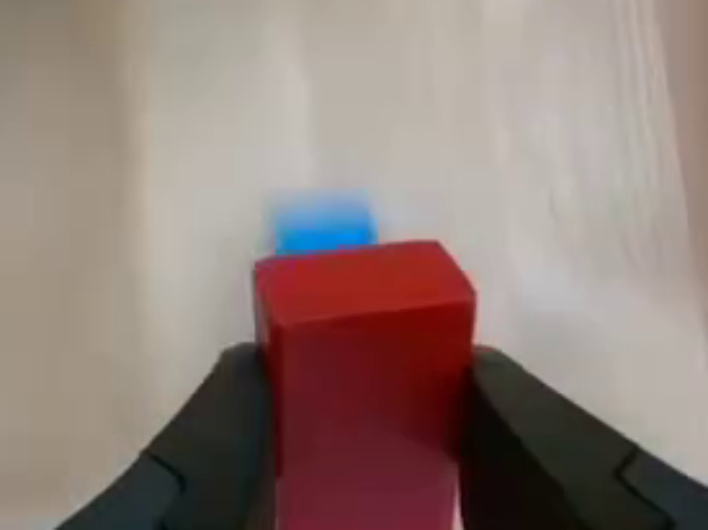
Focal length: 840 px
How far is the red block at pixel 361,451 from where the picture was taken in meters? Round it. ~0.10 m
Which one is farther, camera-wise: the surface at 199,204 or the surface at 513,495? the surface at 199,204
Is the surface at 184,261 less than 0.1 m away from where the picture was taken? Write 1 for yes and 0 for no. 0
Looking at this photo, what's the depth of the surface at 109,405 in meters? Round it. ~0.21 m
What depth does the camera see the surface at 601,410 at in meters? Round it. ~0.21 m
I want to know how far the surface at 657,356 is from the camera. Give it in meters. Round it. ~0.22 m
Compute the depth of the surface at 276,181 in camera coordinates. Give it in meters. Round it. ~0.22 m
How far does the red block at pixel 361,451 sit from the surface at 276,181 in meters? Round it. ~0.13 m
